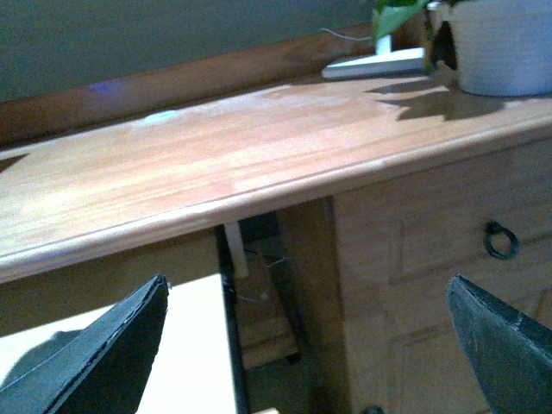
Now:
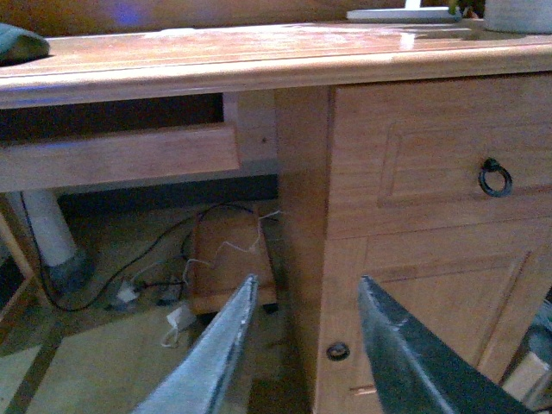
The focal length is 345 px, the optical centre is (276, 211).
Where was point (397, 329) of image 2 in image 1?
on the gripper
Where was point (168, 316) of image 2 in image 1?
hidden
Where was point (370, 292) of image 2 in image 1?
on the gripper
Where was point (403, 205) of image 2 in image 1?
[414, 278]
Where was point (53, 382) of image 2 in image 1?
out of view
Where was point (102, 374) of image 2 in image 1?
out of view
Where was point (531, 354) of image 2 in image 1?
out of view
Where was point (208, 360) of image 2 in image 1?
on the gripper
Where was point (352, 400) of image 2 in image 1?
out of view
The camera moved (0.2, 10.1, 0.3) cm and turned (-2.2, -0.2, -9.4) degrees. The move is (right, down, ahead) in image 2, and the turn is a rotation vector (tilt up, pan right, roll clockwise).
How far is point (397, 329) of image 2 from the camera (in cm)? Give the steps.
Same point in image 1: it moves with the camera, so can't triangulate
Depth by eye ≈ 7.5 cm
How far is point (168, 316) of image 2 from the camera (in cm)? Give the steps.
Same point in image 1: hidden, so can't triangulate
Depth by eye ≈ 99.0 cm
